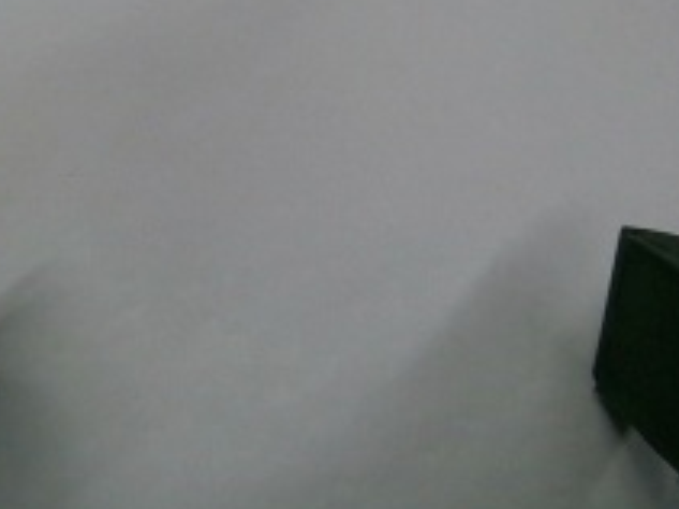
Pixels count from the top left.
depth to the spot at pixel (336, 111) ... 4.8 inches
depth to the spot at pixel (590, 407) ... 4.2 inches
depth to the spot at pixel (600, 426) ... 4.2 inches
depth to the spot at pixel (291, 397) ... 4.0 inches
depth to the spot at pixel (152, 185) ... 4.4 inches
